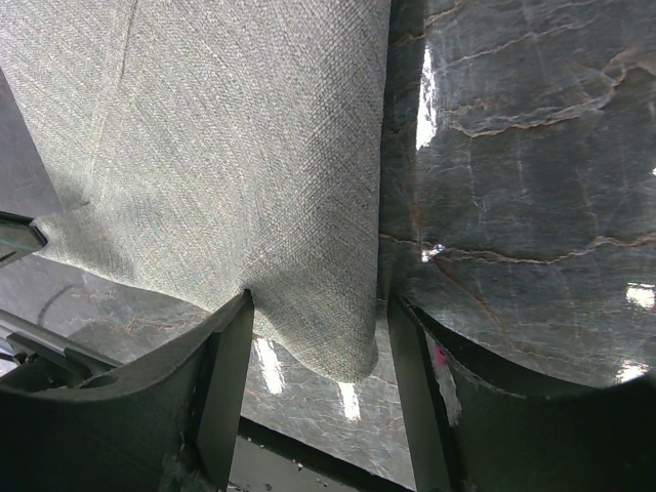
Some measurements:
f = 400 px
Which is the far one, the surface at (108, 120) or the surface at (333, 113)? The surface at (108, 120)
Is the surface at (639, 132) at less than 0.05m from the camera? No
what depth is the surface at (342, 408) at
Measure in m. 0.200m
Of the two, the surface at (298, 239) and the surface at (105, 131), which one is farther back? The surface at (105, 131)
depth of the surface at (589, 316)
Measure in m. 0.115m
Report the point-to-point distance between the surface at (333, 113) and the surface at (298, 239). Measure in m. 0.042m
